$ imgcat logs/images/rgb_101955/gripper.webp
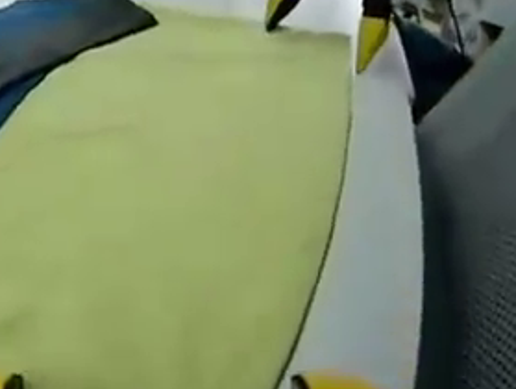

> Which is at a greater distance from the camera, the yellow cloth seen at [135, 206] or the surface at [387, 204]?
surface at [387, 204]
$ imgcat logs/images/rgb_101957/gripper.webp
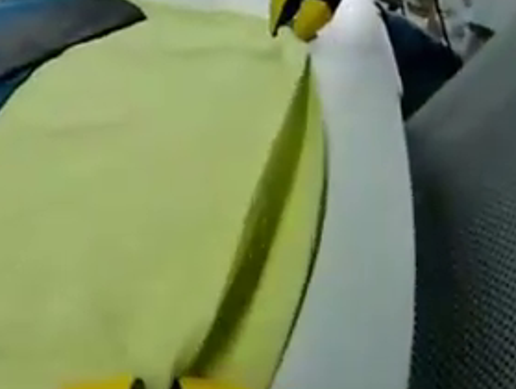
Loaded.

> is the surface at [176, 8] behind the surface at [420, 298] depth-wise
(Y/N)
Y
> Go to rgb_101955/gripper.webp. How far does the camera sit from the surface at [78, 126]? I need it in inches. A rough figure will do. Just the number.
8
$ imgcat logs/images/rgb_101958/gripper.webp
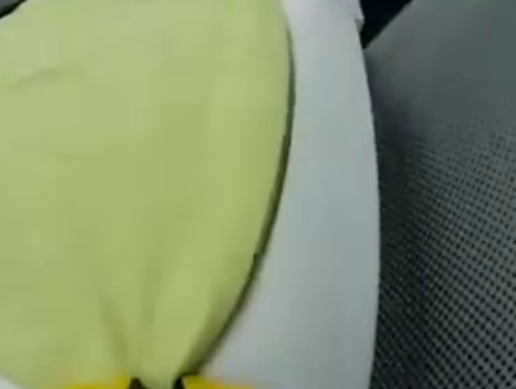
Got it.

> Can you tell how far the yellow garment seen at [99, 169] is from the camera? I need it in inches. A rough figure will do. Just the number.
6
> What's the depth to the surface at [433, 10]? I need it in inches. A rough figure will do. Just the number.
9
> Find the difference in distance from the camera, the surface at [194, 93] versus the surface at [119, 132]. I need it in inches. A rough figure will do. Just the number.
1
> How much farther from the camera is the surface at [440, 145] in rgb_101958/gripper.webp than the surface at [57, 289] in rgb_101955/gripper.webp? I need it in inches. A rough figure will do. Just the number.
2
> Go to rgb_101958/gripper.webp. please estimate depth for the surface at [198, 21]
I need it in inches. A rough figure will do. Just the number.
10
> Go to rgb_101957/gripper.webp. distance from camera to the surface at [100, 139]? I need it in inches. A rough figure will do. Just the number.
8
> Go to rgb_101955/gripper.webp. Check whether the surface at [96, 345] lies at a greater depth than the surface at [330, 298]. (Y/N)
N
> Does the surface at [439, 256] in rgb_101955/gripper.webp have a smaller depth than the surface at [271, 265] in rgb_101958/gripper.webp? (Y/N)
N
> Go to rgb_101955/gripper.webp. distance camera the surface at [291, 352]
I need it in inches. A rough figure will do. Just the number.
5
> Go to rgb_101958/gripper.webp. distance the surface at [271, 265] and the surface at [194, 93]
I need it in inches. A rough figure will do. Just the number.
4
